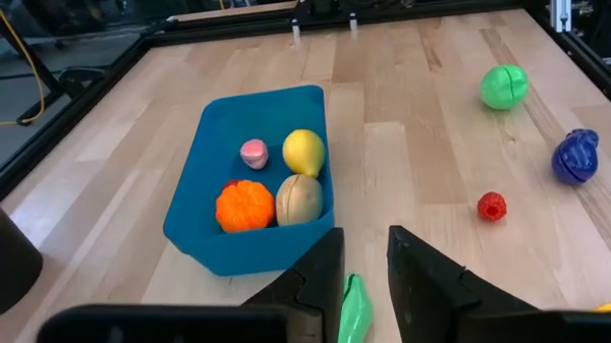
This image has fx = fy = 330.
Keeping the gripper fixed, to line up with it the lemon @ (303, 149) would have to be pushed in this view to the right.
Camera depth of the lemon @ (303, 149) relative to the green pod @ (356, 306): farther.
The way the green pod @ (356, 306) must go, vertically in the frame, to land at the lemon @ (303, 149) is up.
